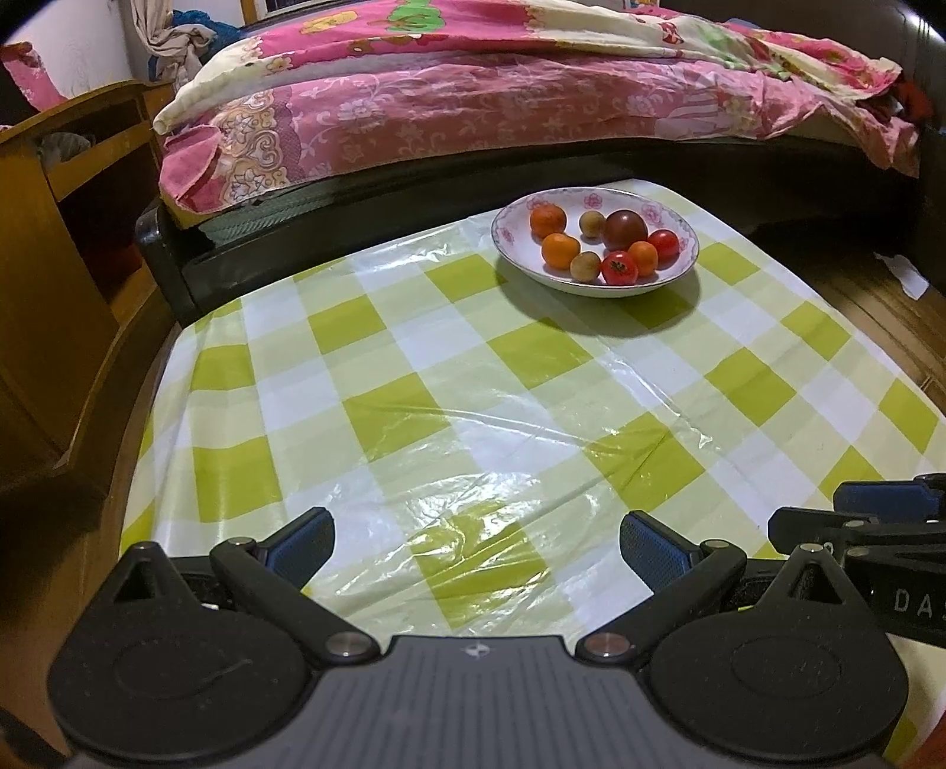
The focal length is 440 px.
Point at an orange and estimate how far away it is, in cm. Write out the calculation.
Pixel: (560, 249)
Edge pixels: (542, 242), (574, 258)
Apparent span = √((574 - 542)² + (258 - 242)²) = 36 px
Actual span ≈ 2.9 cm
Distance = focal length × actual span / apparent span = 440 × 2.9 / 36 = 35.4 cm
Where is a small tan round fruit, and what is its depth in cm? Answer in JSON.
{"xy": [586, 265], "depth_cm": 32.8}
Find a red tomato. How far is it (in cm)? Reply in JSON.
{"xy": [619, 271], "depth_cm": 30.8}
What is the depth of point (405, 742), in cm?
4.0
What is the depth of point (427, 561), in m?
0.212
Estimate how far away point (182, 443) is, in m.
0.245
